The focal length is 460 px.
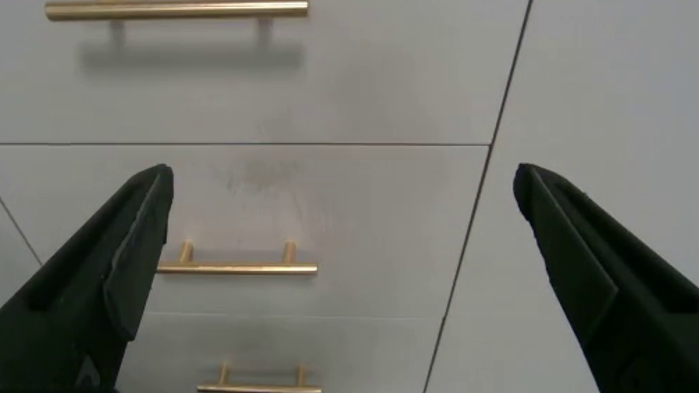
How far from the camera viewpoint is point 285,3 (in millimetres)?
232

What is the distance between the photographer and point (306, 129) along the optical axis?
330 mm

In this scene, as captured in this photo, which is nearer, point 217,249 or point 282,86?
point 282,86

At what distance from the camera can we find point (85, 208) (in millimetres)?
371

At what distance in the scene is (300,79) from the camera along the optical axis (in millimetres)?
302

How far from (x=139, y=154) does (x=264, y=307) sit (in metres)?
0.225

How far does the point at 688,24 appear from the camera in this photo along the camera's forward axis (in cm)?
29.1

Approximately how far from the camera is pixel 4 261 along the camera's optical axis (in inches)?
16.41

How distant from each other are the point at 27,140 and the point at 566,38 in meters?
0.383

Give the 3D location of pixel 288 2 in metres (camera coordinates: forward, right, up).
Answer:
(0.233, -0.032, 0.102)

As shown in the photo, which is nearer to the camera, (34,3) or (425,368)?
(34,3)

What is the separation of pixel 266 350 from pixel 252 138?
32.1 cm

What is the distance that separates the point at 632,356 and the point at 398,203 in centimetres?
30.6

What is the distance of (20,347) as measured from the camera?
0.209 feet

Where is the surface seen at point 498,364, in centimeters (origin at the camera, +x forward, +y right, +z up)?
(61.3, 19.3, -22.0)

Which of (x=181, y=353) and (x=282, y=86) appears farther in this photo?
(x=181, y=353)

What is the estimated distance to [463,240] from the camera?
16.88 inches

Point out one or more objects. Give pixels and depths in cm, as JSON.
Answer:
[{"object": "horizontal brass bar", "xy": [178, 7], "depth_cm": 22.9}]
